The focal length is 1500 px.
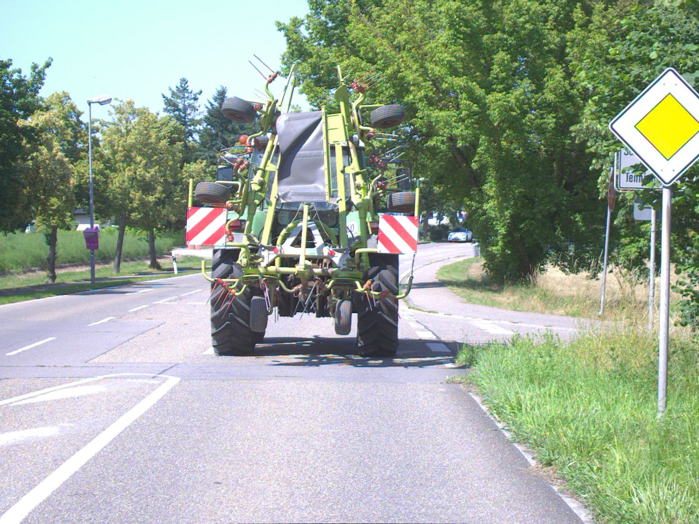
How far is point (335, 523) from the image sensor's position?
783 cm

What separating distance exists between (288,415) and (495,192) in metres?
33.7

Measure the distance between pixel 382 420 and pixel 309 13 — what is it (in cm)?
3743

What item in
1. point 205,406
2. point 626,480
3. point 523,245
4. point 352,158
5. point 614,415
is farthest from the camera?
point 523,245

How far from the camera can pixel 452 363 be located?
58.4 feet

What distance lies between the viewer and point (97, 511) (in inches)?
323

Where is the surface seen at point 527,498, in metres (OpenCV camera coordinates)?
(1.03, 1.35, 8.61)

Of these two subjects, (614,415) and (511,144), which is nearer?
(614,415)

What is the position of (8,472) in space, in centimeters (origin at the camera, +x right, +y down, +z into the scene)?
(-219, 134, 960)

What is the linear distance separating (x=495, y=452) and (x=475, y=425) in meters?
1.50

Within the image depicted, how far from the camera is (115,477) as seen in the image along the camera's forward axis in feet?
30.8

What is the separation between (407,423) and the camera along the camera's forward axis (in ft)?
39.7

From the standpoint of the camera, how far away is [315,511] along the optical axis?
818 centimetres

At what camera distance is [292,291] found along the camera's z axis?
16.4 metres

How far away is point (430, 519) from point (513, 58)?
33165 millimetres

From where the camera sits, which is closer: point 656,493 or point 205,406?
point 656,493

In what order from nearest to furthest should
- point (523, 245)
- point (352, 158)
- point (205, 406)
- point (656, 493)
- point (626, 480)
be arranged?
point (656, 493) < point (626, 480) < point (205, 406) < point (352, 158) < point (523, 245)

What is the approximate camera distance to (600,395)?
12.8 metres

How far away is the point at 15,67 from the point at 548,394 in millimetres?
34742

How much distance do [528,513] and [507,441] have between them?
2868mm

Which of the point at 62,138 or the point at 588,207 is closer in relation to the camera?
the point at 588,207

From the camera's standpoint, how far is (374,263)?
16.4m

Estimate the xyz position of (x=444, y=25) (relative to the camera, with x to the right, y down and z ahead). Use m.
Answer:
(2.63, -6.52, 41.57)
